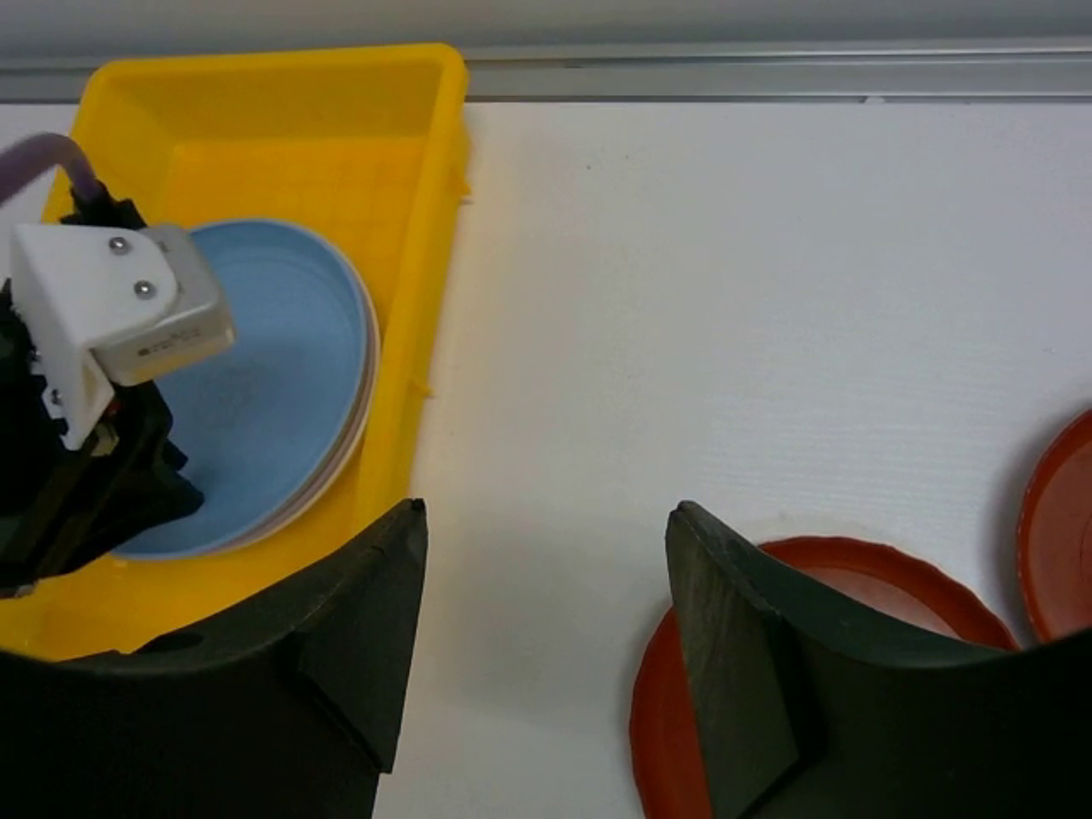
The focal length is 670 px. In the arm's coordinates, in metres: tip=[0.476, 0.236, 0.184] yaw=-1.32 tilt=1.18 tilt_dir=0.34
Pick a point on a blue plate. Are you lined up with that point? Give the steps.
Blue plate: pixel (263, 410)
Going straight down, the gripper lands at: (634, 579)
Error right in the image: about -0.195 m
Error up in the image: about 0.093 m
Image right, in the arm's axes = (cos(yaw), sin(yaw)) = (cos(-1.32), sin(-1.32)) = (0.248, -0.969)
Image up, in the arm's axes = (-sin(yaw), cos(yaw)) = (0.969, 0.248)
Move = error right * image right + error up * image up = -0.195 * (0.248, -0.969) + 0.093 * (0.969, 0.248) = (0.042, 0.212) m
Target = tip + move = (0.476, 0.236) + (0.042, 0.212) = (0.518, 0.448) m
Distance to move = sqrt(0.042^2 + 0.212^2) = 0.216 m
Lined up (within 0.02 m)? 0.216 >= 0.02, so no
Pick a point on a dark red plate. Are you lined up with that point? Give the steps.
Dark red plate: pixel (877, 575)
Going straight down, the gripper lands at: (634, 579)
Error right in the image: about 0.112 m
Error up in the image: about -0.002 m
Image right, in the arm's axes = (cos(yaw), sin(yaw)) = (cos(-1.32), sin(-1.32)) = (0.248, -0.969)
Image up, in the arm's axes = (-sin(yaw), cos(yaw)) = (0.969, 0.248)
Move = error right * image right + error up * image up = 0.112 * (0.248, -0.969) + (-0.002) * (0.969, 0.248) = (0.026, -0.109) m
Target = tip + move = (0.476, 0.236) + (0.026, -0.109) = (0.502, 0.127) m
Distance to move = sqrt(0.026^2 + (-0.109)^2) = 0.112 m
Lined up (within 0.02 m)? 0.112 >= 0.02, so no
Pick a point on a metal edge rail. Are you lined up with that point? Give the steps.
Metal edge rail: pixel (968, 69)
Going straight down, the gripper lands at: (634, 579)
Error right in the image: about 0.203 m
Error up in the image: about 0.277 m
Image right, in the arm's axes = (cos(yaw), sin(yaw)) = (cos(-1.32), sin(-1.32)) = (0.248, -0.969)
Image up, in the arm's axes = (-sin(yaw), cos(yaw)) = (0.969, 0.248)
Move = error right * image right + error up * image up = 0.203 * (0.248, -0.969) + 0.277 * (0.969, 0.248) = (0.319, -0.128) m
Target = tip + move = (0.476, 0.236) + (0.319, -0.128) = (0.795, 0.108) m
Distance to move = sqrt(0.319^2 + (-0.128)^2) = 0.344 m
Lined up (within 0.02 m)? 0.344 >= 0.02, so no
